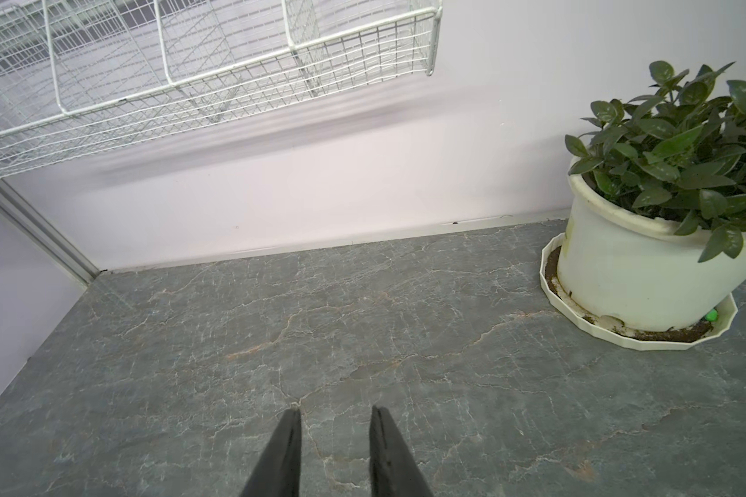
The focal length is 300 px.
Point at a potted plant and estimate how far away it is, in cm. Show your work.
Location: (658, 244)
Opposite edges: (655, 61), (655, 331)
Size in pixels = 331 - 61 = 270 px
Real size: about 23.7 cm
Distance from the camera = focal length * real size / size in pixels = 300 * 23.7 / 270 = 26.3 cm
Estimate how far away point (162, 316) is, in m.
0.520
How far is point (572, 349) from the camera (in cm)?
32.3
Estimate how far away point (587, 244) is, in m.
0.303
